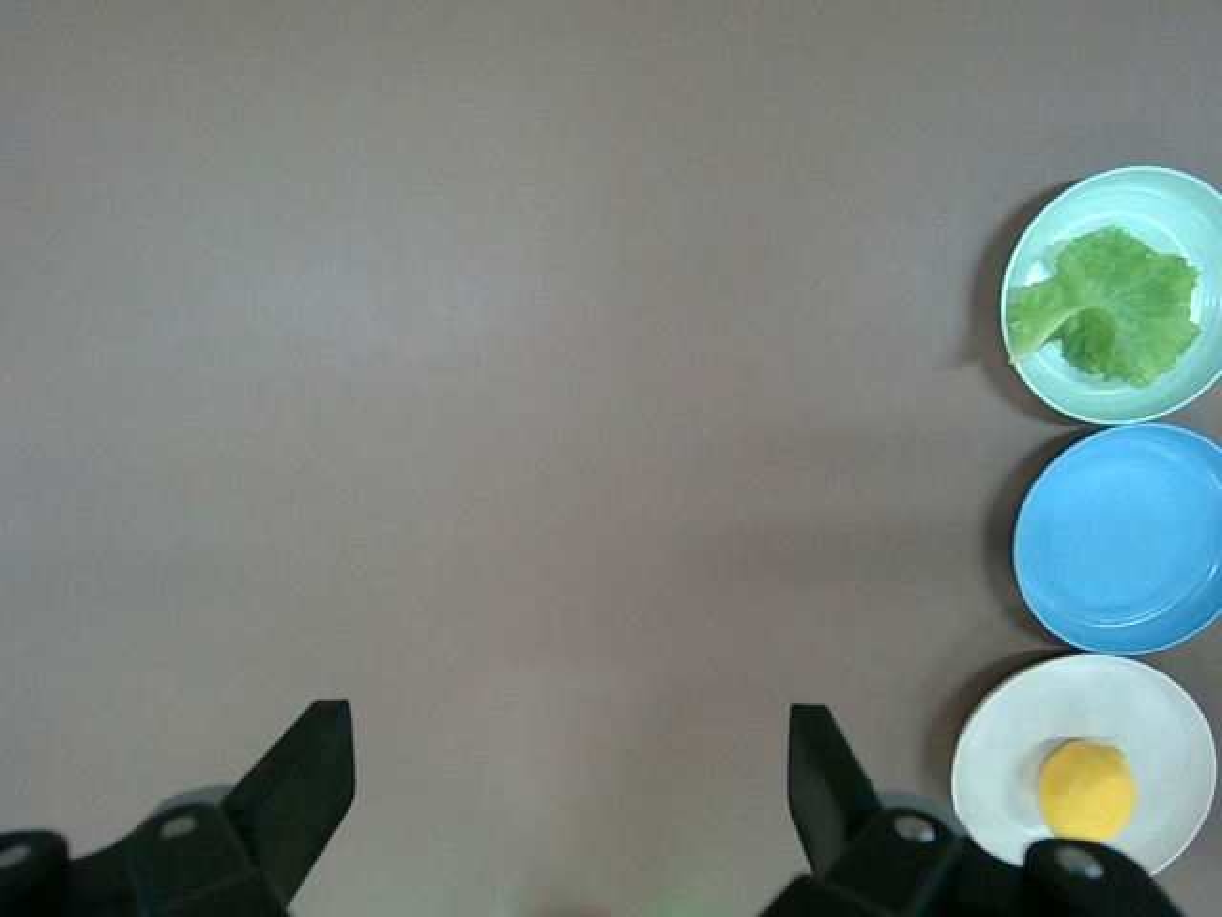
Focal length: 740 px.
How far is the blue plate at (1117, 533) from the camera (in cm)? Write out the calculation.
Actual size ~ 19.8 cm
Edge pixels: (1117, 426), (1117, 654)
Apparent size = 654 - 426 = 228 px
Distance from the camera = focal length * actual size / apparent size = 740 * 19.8 / 228 = 64.3 cm
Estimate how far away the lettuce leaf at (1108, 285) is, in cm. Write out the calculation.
Actual size ~ 11.5 cm
Edge pixels: (1092, 375), (1119, 230)
Apparent size = sqrt((1119 - 1092)**2 + (375 - 230)**2) = 147 px
Distance from the camera = focal length * actual size / apparent size = 740 * 11.5 / 147 = 57.9 cm
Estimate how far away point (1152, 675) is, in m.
0.63
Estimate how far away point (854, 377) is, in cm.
61.6
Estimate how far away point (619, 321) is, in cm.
61.1
